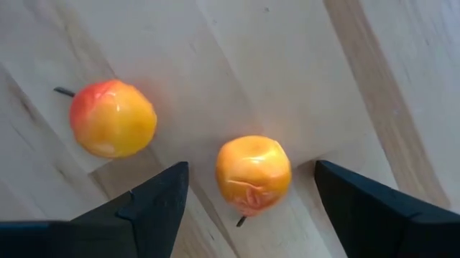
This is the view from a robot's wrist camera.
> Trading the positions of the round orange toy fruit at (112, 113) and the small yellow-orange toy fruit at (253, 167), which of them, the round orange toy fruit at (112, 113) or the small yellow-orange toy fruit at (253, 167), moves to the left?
the small yellow-orange toy fruit
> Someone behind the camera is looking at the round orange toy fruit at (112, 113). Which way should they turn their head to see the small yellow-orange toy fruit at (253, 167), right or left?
right
